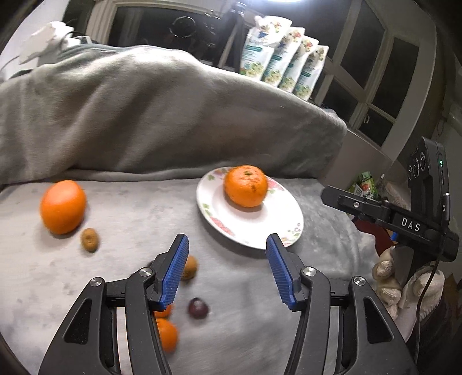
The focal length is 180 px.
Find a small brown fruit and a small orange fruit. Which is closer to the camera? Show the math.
Small brown fruit: at (90, 241), depth ≈ 15.5 cm
Small orange fruit: at (246, 184), depth ≈ 26.5 cm
Depths: 15.5 < 26.5
Answer: small brown fruit
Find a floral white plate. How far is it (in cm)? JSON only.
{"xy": [279, 215], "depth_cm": 30.1}
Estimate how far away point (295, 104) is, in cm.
29.8
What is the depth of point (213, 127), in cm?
27.1
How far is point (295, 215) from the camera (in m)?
0.290
